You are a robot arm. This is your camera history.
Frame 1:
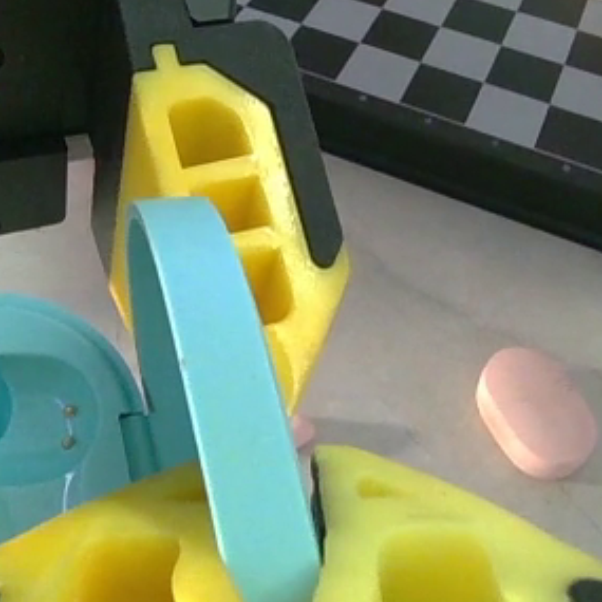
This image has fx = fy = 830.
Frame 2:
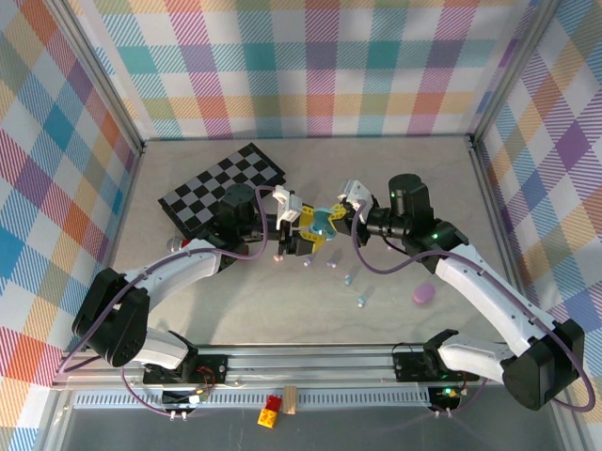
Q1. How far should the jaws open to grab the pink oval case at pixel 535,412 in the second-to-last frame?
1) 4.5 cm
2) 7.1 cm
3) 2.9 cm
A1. 1) 4.5 cm

